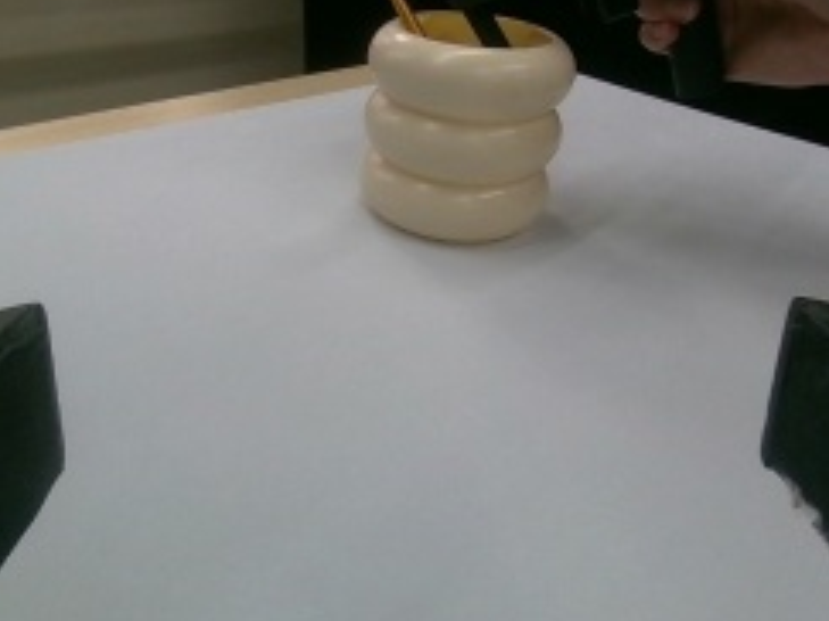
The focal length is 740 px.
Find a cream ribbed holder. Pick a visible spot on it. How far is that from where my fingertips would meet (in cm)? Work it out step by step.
Where the fingertips would meet: pixel (405, 322), depth ≈ 11.2 cm
Cream ribbed holder: pixel (465, 131), depth ≈ 34.6 cm
Ahead = object depth − fingertip depth = 34.6 − 11.2 = 23.4 cm
Right of the fingertips ≈ 5.1 cm
Down from the fingertips ≈ -7.6 cm
Straight-line distance = √(ahead² + right² + down²) = √(23.4² + 5.1² + (-7.6)²) = 25.1 cm
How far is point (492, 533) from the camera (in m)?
0.220
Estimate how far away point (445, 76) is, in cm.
33.3
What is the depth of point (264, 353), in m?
0.290
